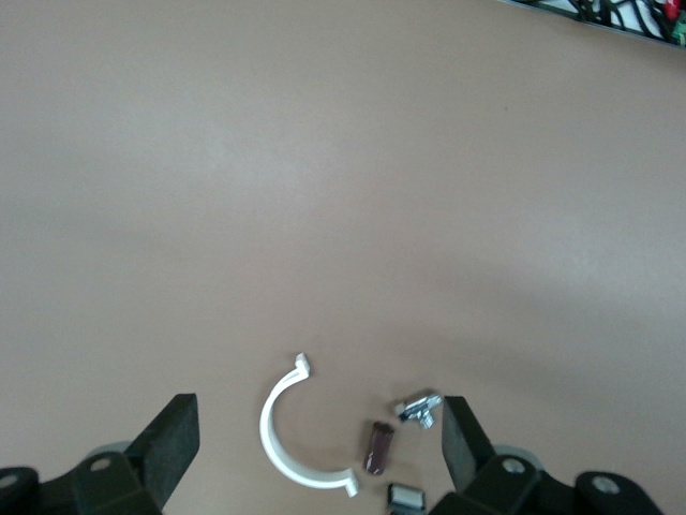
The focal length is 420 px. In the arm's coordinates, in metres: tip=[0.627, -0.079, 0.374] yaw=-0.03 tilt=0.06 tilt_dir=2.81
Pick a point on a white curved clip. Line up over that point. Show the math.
White curved clip: pixel (268, 433)
Where the gripper would land: (356, 290)
Gap right in the picture ~ -0.119 m
Gap up in the picture ~ -0.191 m
Picture right, in the arm's axes = (cos(yaw), sin(yaw)) = (cos(-0.03), sin(-0.03)) = (1.000, -0.030)
Picture up, in the arm's axes = (-sin(yaw), cos(yaw)) = (0.030, 1.000)
Move = gap right * picture right + gap up * picture up = -0.119 * (1.000, -0.030) + (-0.191) * (0.030, 1.000) = (-0.125, -0.187) m
Goal = tip + move = (0.627, -0.079) + (-0.125, -0.187) = (0.502, -0.266) m
Length of the move = sqrt((-0.125)**2 + (-0.187)**2) = 0.225 m
Lined up before moving (within 0.02 m)? 0.225 >= 0.02, so no
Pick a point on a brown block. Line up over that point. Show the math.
Brown block: pixel (377, 447)
Where the gripper would land: (356, 290)
Gap right in the picture ~ 0.025 m
Gap up in the picture ~ -0.203 m
Picture right, in the arm's axes = (cos(yaw), sin(yaw)) = (cos(-0.03), sin(-0.03)) = (1.000, -0.030)
Picture up, in the arm's axes = (-sin(yaw), cos(yaw)) = (0.030, 1.000)
Move = gap right * picture right + gap up * picture up = 0.025 * (1.000, -0.030) + (-0.203) * (0.030, 1.000) = (0.019, -0.204) m
Goal = tip + move = (0.627, -0.079) + (0.019, -0.204) = (0.646, -0.283) m
Length of the move = sqrt(0.019**2 + (-0.204)**2) = 0.205 m
Lined up before moving (within 0.02 m)? 0.205 >= 0.02, so no
